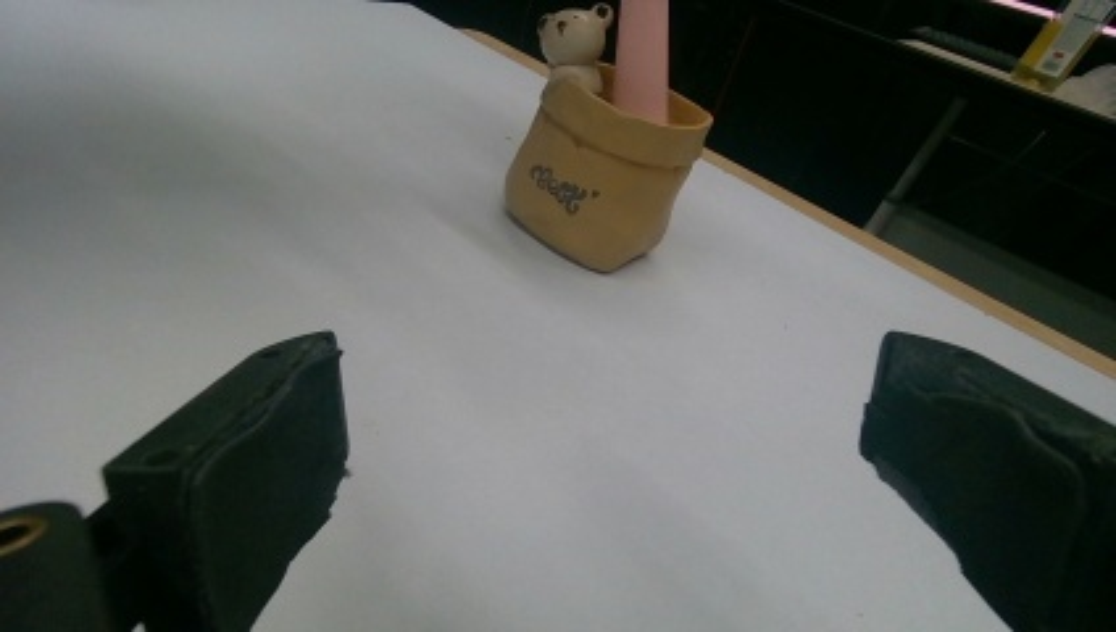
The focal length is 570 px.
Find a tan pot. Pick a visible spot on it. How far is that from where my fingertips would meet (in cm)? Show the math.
Where the fingertips would meet: pixel (602, 349), depth ~ 11.2 cm
Tan pot: pixel (601, 164), depth ~ 24.8 cm
Forward = object depth - fingertip depth = 24.8 - 11.2 = 13.6 cm
Right of the fingertips ~ 1.0 cm
Down from the fingertips ~ -7.2 cm
Straight-line distance = sqrt(forward**2 + right**2 + down**2) = sqrt(13.6**2 + 1.0**2 + (-7.2)**2) = 15.4 cm
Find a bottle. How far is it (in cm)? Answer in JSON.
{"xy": [1067, 35], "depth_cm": 96.3}
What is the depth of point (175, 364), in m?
0.173
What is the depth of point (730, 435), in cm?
21.2
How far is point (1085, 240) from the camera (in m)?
1.340
